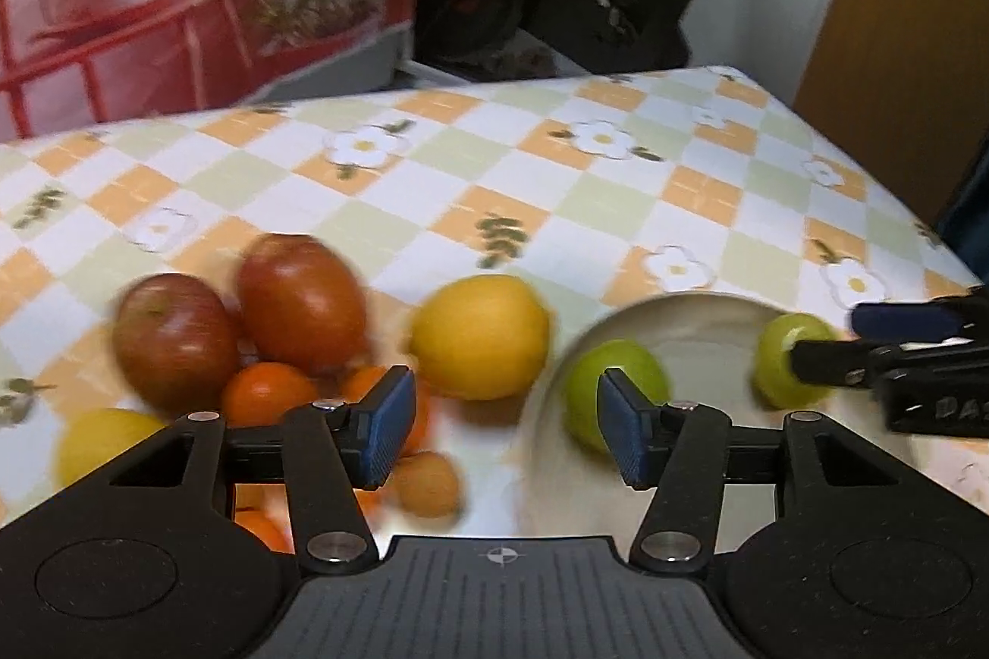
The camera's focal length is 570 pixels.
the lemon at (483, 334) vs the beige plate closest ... lemon
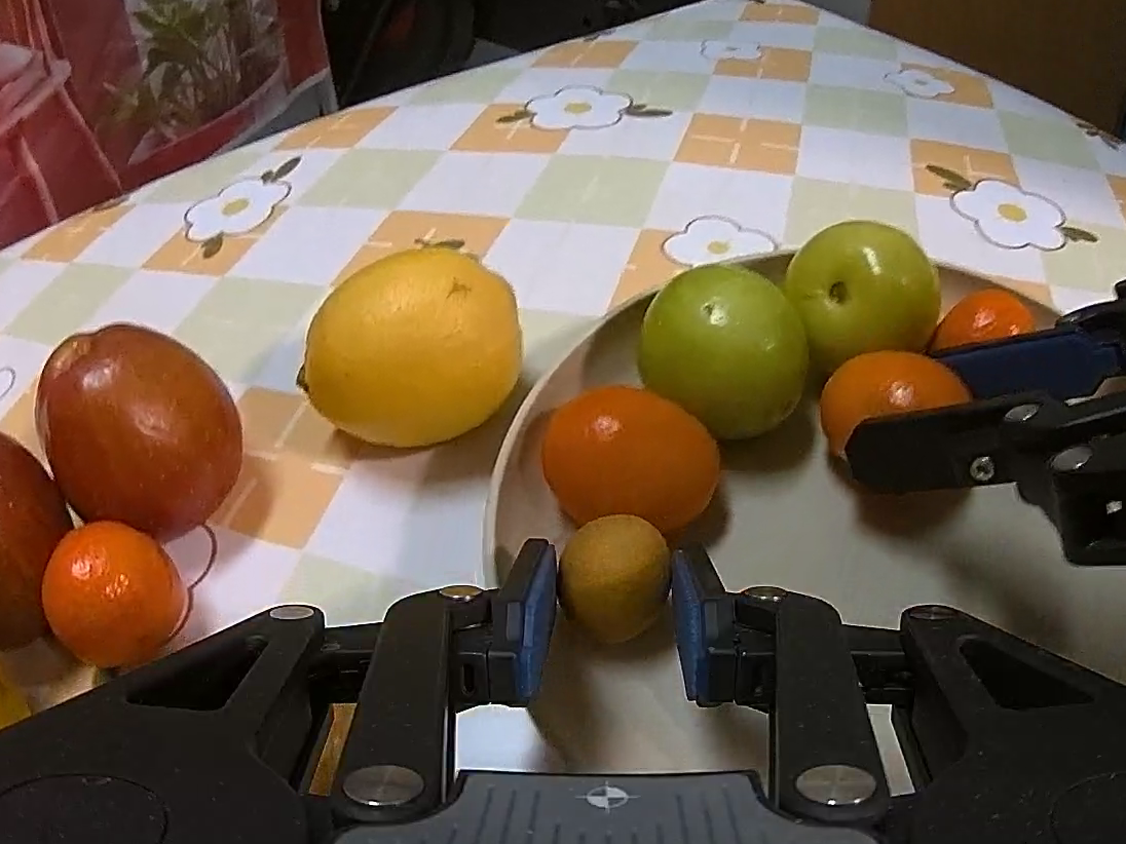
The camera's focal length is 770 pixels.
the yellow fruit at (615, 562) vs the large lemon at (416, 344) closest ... yellow fruit
